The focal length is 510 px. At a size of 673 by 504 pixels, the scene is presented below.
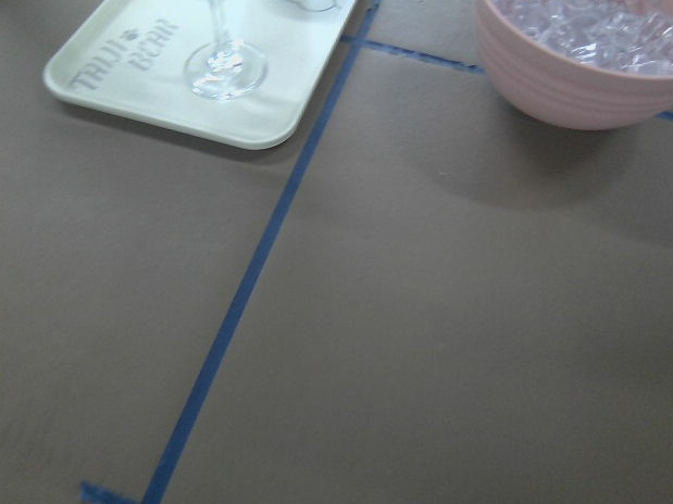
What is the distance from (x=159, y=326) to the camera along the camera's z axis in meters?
0.331

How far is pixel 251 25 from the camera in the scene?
480mm

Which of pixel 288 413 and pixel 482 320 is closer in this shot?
pixel 288 413

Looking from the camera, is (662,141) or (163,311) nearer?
(163,311)

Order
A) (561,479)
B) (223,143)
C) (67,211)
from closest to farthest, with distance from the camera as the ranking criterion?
(561,479)
(67,211)
(223,143)

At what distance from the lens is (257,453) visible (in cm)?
29.4

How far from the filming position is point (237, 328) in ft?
1.091

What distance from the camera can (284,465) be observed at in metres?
0.292

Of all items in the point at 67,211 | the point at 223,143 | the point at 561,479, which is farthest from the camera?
the point at 223,143

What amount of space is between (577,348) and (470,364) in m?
0.073

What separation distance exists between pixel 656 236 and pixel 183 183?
14.10 inches

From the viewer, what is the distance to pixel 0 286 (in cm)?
34.3

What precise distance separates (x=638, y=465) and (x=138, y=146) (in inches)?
16.21

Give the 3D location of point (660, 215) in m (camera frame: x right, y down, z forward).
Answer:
(0.247, -0.028, 0.383)

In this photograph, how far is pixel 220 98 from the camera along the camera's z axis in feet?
1.417

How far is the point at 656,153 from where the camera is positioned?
41.3cm

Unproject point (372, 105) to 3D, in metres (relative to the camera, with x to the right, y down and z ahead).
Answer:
(0.031, -0.125, 0.433)

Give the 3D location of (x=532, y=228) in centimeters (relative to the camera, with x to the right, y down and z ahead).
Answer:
(14.5, -1.7, 37.5)

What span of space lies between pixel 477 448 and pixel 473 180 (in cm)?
19.9

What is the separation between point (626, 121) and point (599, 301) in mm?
138

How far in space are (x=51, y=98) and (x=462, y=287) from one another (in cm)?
37.3

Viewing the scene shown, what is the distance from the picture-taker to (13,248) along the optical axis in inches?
14.07

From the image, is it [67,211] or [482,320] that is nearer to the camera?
[482,320]
